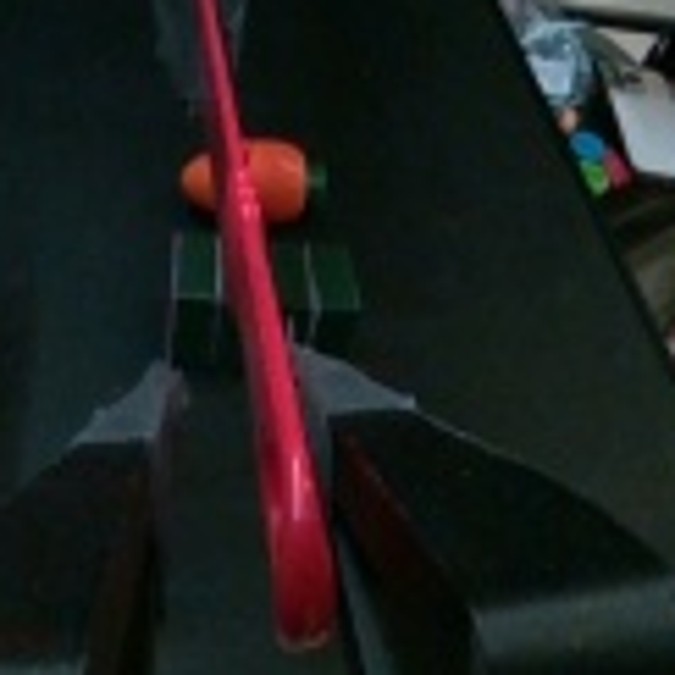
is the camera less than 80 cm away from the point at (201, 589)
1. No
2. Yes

2

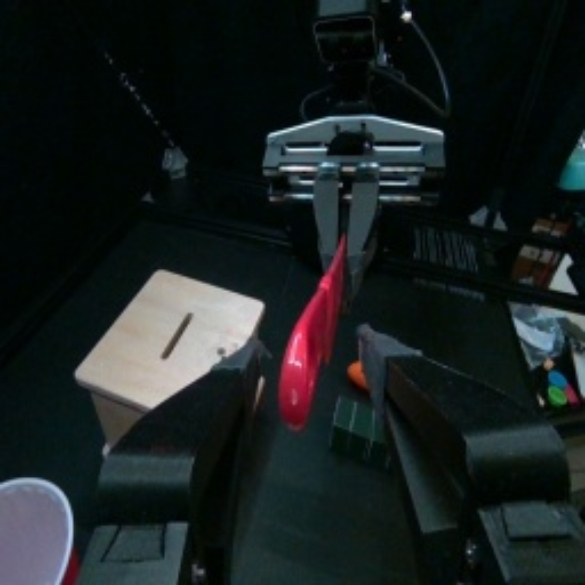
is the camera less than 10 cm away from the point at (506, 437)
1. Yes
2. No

1

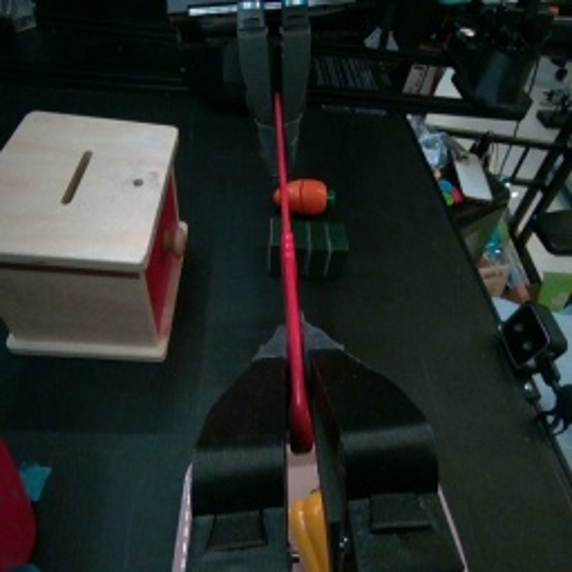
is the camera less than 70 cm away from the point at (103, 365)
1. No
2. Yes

2

